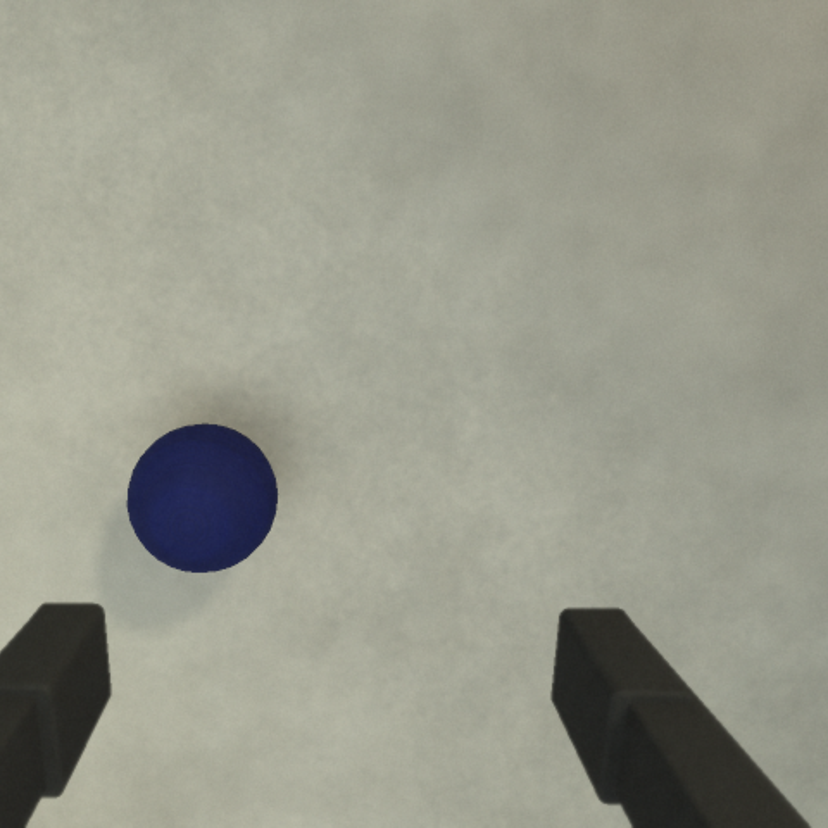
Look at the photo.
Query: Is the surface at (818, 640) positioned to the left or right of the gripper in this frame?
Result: right
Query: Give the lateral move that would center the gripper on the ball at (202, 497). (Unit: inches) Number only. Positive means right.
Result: -1.7
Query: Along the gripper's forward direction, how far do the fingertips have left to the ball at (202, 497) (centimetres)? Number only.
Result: 11.2
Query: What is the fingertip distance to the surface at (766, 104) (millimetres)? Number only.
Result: 255
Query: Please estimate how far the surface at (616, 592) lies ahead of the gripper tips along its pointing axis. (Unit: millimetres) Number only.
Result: 165
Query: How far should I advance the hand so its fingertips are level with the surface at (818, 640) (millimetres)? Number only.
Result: 165
